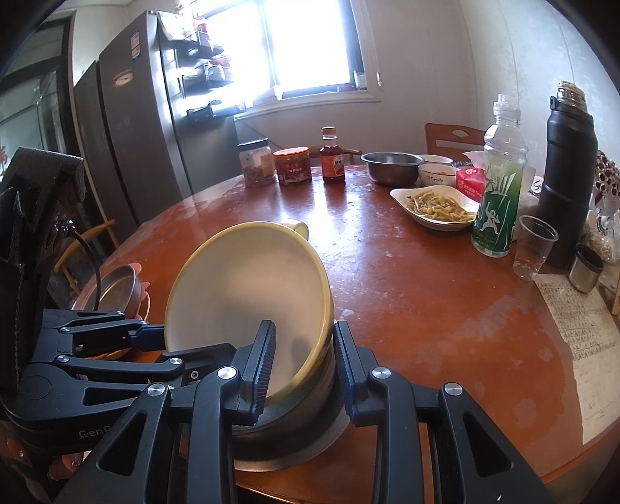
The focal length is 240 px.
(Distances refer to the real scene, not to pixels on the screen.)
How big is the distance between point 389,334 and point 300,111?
1.45m

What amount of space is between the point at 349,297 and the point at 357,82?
1.41m

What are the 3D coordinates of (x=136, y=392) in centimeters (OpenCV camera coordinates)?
(-6.8, 5.1, 6.7)

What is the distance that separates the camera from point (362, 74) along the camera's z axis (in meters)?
1.04

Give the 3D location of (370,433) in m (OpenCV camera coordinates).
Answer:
(0.049, 0.128, 0.144)

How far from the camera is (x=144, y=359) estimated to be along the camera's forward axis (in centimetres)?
22.0

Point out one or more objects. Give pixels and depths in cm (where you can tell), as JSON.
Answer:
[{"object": "steel bowl", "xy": [294, 419]}, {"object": "steel plate", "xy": [116, 287], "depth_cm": 28.0}, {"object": "pale yellow bowl", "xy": [247, 287], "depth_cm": 16.6}, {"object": "paper sheet", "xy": [581, 341]}]

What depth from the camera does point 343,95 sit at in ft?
3.73

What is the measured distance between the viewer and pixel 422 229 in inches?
14.39

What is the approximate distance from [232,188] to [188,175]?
49.1cm

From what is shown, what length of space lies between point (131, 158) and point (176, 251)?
3.235 ft

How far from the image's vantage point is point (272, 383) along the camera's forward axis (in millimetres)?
130

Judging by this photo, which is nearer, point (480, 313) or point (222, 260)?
point (222, 260)

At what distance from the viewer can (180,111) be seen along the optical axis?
0.86m

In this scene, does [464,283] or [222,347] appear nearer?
[222,347]

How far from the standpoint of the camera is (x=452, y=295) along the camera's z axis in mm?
241

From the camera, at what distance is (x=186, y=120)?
91.2 centimetres

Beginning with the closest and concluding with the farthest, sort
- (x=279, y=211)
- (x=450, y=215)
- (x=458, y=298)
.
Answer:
(x=458, y=298) → (x=450, y=215) → (x=279, y=211)
